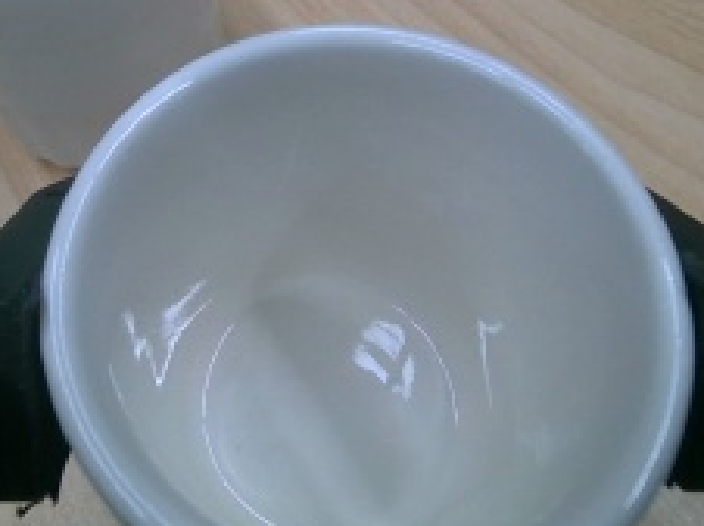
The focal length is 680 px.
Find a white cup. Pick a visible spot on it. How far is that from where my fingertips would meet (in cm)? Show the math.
Where the fingertips would meet: pixel (332, 204), depth ≈ 11.2 cm
White cup: pixel (369, 291), depth ≈ 10.6 cm
Ahead = object depth - fingertip depth = 10.6 - 11.2 = -0.6 cm
Right of the fingertips ≈ 0.5 cm
Down from the fingertips ≈ 1.3 cm
Distance = √(ahead² + right² + down²) = √((-0.6)² + 0.5² + 1.3²) = 1.5 cm
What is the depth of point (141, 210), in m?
0.085
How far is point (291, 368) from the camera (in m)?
0.101
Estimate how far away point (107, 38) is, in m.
0.128
